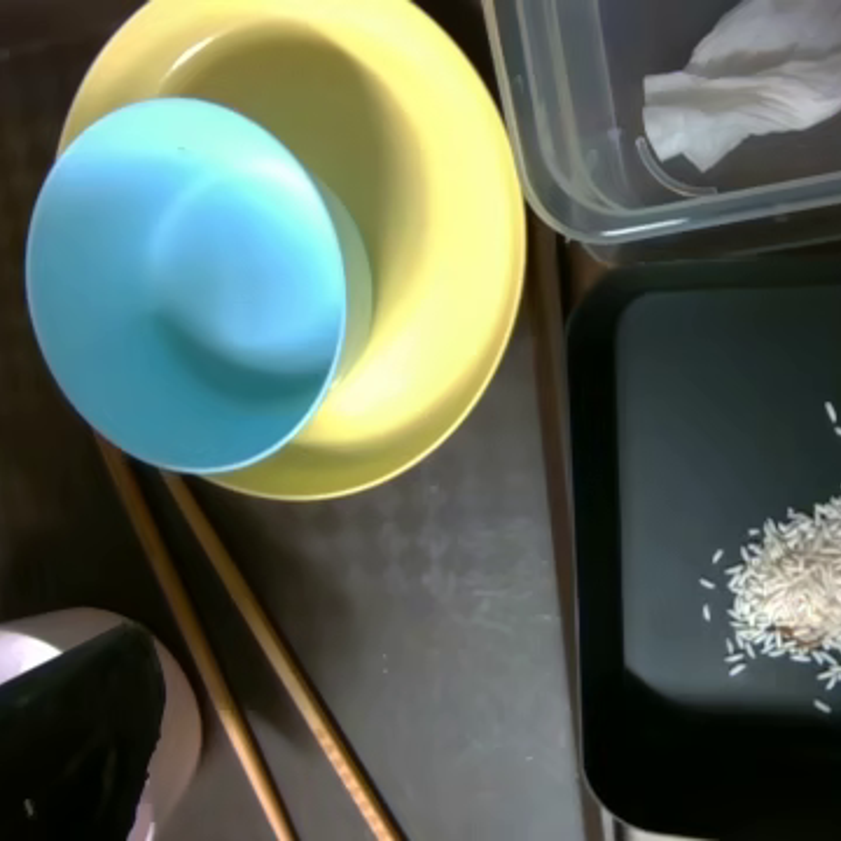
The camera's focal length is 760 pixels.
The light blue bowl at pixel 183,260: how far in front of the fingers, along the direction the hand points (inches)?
8.6 in
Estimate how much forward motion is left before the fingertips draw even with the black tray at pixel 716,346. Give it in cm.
16.9 cm
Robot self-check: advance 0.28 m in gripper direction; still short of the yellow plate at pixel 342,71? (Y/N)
N
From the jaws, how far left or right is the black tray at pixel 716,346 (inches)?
2.5 in right
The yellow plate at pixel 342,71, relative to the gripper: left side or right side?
left
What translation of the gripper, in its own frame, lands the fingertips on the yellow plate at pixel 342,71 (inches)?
2.6 in left, 2.8 in up and 8.7 in forward
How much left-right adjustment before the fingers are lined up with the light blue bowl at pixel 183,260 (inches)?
5.3 in left
